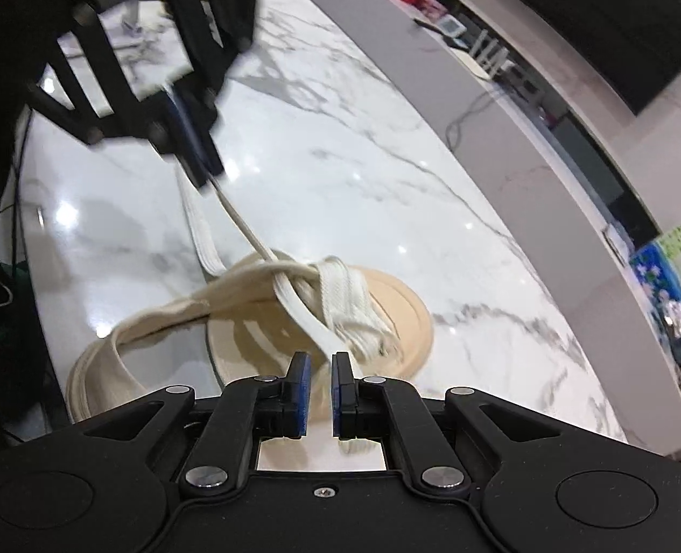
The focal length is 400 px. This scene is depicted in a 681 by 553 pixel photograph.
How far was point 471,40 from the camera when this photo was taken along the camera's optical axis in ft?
4.992

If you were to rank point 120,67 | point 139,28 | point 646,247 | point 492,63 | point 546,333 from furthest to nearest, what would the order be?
point 492,63 → point 646,247 → point 546,333 → point 139,28 → point 120,67

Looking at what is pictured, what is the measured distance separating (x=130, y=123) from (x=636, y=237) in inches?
68.55

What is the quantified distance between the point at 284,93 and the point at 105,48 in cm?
37.3

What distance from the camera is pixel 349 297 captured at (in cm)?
21.7

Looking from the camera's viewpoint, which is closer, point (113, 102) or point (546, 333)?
point (113, 102)

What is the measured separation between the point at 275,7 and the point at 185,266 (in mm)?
578

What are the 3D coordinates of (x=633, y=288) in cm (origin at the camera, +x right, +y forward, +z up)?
(104.1, 115.6, -5.1)

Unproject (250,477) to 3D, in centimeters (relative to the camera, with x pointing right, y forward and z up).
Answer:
(-1.4, 5.6, -3.1)

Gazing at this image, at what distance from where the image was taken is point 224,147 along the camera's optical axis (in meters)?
0.351

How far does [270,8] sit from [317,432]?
0.670 meters

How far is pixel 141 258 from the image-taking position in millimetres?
254

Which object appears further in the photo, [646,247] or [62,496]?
[646,247]

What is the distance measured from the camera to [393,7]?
59.49 inches

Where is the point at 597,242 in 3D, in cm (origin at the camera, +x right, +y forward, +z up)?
(89.9, 119.7, 11.0)

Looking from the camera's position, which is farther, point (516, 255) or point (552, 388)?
point (516, 255)

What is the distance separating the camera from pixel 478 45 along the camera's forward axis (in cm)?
148.8

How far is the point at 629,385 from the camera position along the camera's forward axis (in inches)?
46.16

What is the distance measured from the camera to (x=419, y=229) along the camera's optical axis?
43.7 centimetres

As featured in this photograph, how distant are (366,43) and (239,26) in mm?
1842

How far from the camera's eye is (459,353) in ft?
1.206

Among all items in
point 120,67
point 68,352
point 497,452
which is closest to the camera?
point 497,452

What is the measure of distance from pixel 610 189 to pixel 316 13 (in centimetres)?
133.5
